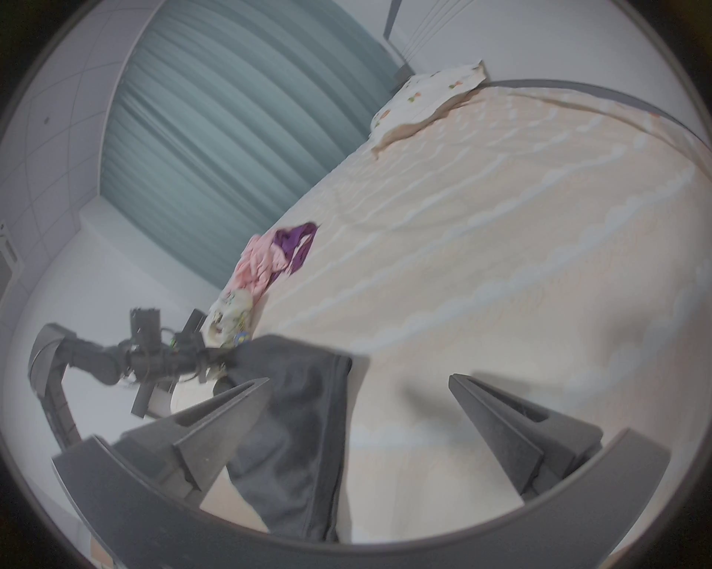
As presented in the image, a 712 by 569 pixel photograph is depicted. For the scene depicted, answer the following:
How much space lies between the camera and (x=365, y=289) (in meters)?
0.21

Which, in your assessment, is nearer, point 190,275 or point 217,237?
point 217,237

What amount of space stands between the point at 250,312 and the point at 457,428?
17.84 inches

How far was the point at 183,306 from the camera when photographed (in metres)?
2.06

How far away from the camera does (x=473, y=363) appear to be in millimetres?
99

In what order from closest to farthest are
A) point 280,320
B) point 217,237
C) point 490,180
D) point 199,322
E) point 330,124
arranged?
point 490,180 < point 280,320 < point 330,124 < point 217,237 < point 199,322

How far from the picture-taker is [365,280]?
223 millimetres

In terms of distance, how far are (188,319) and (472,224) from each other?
10.096 feet

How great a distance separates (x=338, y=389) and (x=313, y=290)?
0.18 m

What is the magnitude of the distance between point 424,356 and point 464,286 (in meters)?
0.06

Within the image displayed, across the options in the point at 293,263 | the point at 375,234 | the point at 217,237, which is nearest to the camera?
the point at 375,234

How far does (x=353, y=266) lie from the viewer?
0.846ft

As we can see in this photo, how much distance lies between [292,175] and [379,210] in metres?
1.50

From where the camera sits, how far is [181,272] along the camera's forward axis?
2.12m

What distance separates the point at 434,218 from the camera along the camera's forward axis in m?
0.20

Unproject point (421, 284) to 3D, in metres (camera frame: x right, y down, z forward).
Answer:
(0.058, -0.001, 0.163)

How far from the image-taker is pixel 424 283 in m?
0.16

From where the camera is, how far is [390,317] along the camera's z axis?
0.545 feet

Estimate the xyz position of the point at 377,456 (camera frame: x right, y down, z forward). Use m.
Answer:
(0.015, 0.113, 0.101)

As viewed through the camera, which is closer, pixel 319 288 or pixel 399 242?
pixel 399 242

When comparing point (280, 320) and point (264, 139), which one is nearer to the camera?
point (280, 320)

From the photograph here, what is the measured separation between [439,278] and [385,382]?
3.68 inches

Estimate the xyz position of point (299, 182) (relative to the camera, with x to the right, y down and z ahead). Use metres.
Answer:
(-0.476, -0.868, 1.477)
